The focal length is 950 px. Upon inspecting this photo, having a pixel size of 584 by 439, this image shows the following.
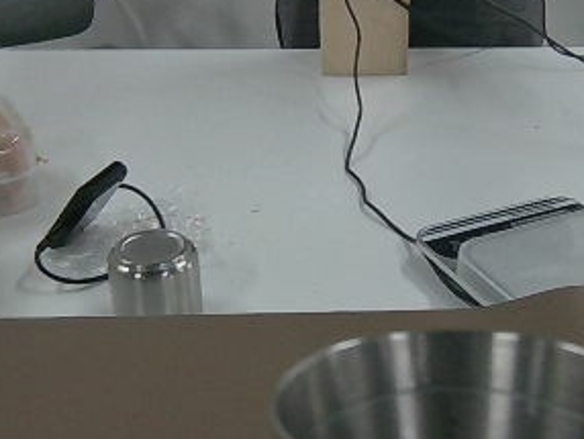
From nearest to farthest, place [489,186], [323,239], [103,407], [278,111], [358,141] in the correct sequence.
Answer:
[103,407] < [323,239] < [489,186] < [358,141] < [278,111]

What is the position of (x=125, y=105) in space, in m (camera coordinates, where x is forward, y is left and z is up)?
(0.968, 0.165, 0.114)

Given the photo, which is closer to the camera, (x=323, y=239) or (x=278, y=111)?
(x=323, y=239)

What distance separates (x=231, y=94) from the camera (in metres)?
0.99

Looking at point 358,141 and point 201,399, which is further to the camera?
point 358,141

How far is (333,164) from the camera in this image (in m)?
0.84

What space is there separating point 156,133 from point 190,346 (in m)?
0.49

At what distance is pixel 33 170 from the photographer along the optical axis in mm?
772

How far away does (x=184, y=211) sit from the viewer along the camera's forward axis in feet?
2.52

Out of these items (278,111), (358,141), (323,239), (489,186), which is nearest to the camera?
(323,239)

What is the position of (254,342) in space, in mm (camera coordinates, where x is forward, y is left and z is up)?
(438, 17, -56)

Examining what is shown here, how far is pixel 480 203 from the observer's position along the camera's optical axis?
77.3 centimetres

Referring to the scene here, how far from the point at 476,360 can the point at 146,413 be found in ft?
0.71

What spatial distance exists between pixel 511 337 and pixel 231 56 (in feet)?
2.98

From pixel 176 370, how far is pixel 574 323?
18.3 cm

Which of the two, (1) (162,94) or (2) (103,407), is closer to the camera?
(2) (103,407)

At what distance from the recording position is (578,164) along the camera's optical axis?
831 millimetres

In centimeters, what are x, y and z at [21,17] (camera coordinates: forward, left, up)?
(198.4, 54.5, 41.0)

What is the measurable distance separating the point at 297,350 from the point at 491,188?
1.339 ft

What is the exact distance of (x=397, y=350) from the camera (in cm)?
21.4

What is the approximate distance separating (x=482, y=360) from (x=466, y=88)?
816 mm

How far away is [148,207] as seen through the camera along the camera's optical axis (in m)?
0.76

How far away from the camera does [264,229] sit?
73.9 centimetres
